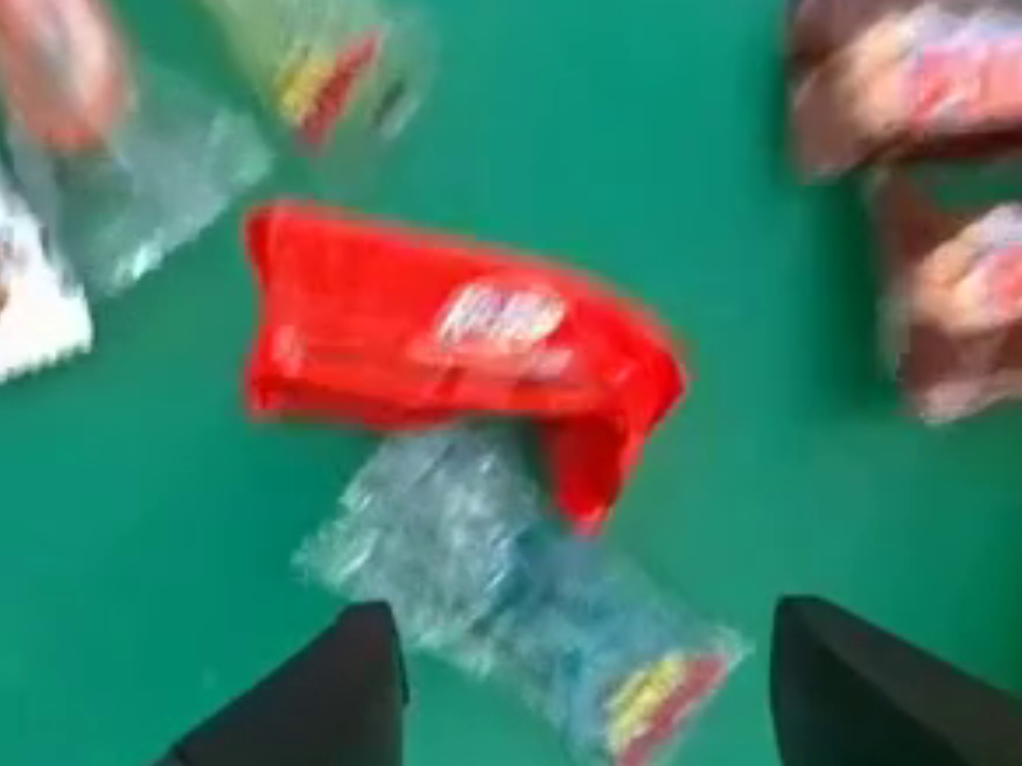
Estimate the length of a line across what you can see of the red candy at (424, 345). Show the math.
Actual span ≈ 6.9 cm
Edge pixels: (261, 287), (653, 428)
Span in pixels = sqrt((653 - 261)^2 + (428 - 287)^2) = 417 px
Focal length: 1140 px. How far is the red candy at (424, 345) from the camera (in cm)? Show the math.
Distance = focal length * actual span / span in pixels = 1140 * 6.9 / 417 = 18.9 cm
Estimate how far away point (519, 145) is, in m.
0.21
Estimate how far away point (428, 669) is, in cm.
20.4
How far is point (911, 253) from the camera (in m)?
0.20
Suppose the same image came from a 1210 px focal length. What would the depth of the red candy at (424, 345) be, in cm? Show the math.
Distance = focal length * actual span / span in pixels = 1210 * 6.9 / 417 = 20.0 cm
